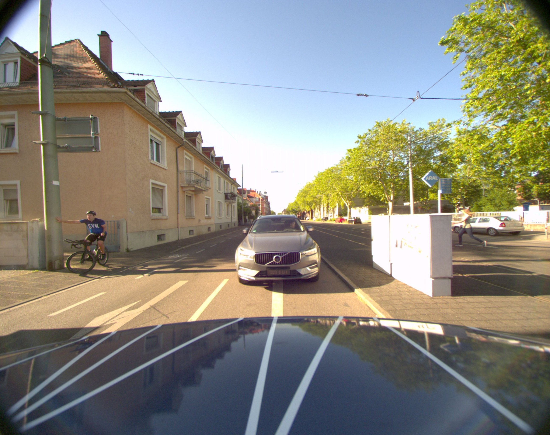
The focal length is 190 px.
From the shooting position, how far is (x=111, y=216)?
9247 mm

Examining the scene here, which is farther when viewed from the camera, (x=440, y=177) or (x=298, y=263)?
(x=440, y=177)

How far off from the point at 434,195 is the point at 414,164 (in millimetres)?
25451

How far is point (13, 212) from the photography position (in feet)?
31.8

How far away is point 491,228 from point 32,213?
91.0 feet

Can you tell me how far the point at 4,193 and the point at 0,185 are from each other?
427 millimetres

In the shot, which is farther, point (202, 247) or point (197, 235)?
point (197, 235)

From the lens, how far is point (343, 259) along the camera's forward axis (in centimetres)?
698

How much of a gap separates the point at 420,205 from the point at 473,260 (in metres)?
45.6

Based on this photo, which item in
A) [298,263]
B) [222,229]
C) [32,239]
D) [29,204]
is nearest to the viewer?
[298,263]

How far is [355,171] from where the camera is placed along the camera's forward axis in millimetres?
32746

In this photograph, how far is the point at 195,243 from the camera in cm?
1277

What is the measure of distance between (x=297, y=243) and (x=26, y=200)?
13403 millimetres

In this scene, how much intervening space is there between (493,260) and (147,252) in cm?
1412

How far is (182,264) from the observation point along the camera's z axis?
24.9 feet

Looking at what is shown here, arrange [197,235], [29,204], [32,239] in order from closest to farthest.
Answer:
[32,239] < [29,204] < [197,235]

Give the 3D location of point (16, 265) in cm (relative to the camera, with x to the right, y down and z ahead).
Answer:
(-778, 137, 579)

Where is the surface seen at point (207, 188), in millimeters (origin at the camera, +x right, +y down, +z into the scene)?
(-6177, -2832, 17311)

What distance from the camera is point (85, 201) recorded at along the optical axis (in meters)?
9.23

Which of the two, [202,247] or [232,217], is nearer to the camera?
[202,247]

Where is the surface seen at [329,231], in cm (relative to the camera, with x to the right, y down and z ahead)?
(533, 118, 1939)

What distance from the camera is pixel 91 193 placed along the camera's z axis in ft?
30.3

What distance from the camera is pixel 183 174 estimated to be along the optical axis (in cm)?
1490
